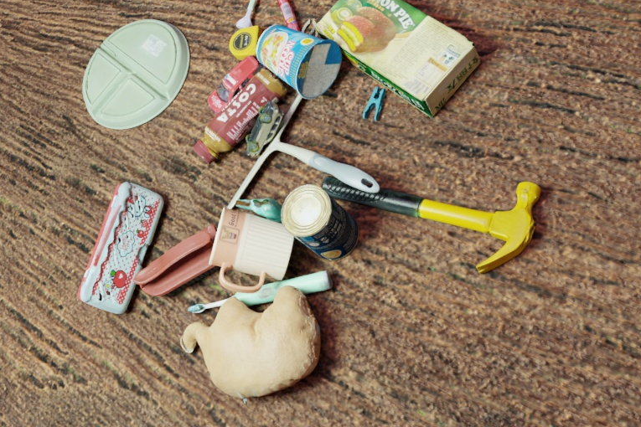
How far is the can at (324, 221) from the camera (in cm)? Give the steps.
Opposite edges: (288, 194), (349, 252)
Physical size: about 11.7 cm
Size in the image = sqrt((349 - 288)^2 + (252 - 194)^2) = 84 px
Focal length: about 770 px
Depth = focal length * physical size / size in the image = 770 * 11.7 / 84 = 107.2 cm
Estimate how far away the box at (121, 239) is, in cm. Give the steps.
Opposite edges: (143, 187), (99, 308)
Physical size: about 20.4 cm
Size in the image = sqrt((143 - 99)^2 + (308 - 187)^2) = 129 px
Depth = focal length * physical size / size in the image = 770 * 20.4 / 129 = 121.8 cm
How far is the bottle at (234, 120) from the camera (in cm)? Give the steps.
Opposite edges: (276, 76), (200, 157)
Physical size: about 17.9 cm
Size in the image = sqrt((276 - 200)^2 + (157 - 76)^2) = 111 px
Depth = focal length * physical size / size in the image = 770 * 17.9 / 111 = 124.2 cm
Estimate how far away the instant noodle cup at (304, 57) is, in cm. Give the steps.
Opposite edges: (267, 28), (333, 82)
Physical size: about 13.3 cm
Size in the image = sqrt((333 - 267)^2 + (82 - 28)^2) = 85 px
Depth = focal length * physical size / size in the image = 770 * 13.3 / 85 = 120.5 cm
